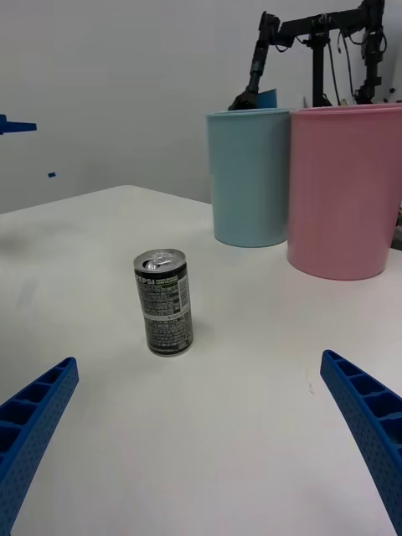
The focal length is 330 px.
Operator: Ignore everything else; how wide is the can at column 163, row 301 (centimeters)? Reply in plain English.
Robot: The real width of the can at column 163, row 301 is roughly 4.9 cm.
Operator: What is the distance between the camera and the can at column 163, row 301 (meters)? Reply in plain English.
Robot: From the lens, the can at column 163, row 301 is about 0.318 m away.
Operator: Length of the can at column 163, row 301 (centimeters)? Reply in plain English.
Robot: The maximum extent of the can at column 163, row 301 is roughly 11.3 cm.
